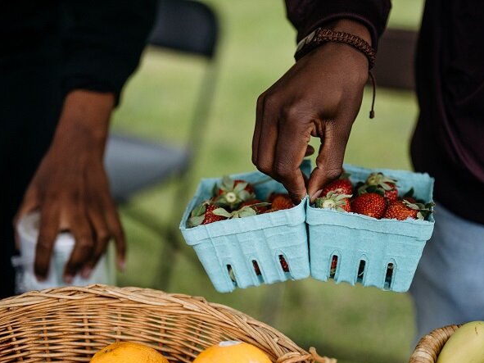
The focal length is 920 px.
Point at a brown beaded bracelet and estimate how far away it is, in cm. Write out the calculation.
Location: (345, 39)
Opposite edges: (311, 33), (374, 77)
Apparent size = √((374 − 311)² + (77 − 33)²) = 77 px
True size ≈ 6.5 cm
Distance = focal length × true size / apparent size = 920 × 6.5 / 77 = 77.7 cm
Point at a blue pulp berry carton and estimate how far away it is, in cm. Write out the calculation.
Location: (370, 238)
Opposite edges: (311, 268), (431, 201)
Apparent size = √((431 − 311)² + (268 − 201)²) = 137 px
True size ≈ 11.4 cm
Distance = focal length × true size / apparent size = 920 × 11.4 / 137 = 76.6 cm
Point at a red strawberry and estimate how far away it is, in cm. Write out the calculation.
Location: (408, 210)
Opposite edges: (386, 211), (431, 210)
Apparent size = √((431 − 386)² + (211 − 210)²) = 45 px
True size ≈ 3.9 cm
Distance = focal length × true size / apparent size = 920 × 3.9 / 45 = 79.7 cm
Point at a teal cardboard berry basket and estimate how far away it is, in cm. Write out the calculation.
Location: (250, 241)
Opposite edges: (179, 228), (307, 249)
Apparent size = √((307 − 179)² + (249 − 228)²) = 130 px
True size ≈ 10.9 cm
Distance = focal length × true size / apparent size = 920 × 10.9 / 130 = 77.1 cm
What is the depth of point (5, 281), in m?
1.160
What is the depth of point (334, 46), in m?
0.775
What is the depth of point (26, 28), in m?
1.112
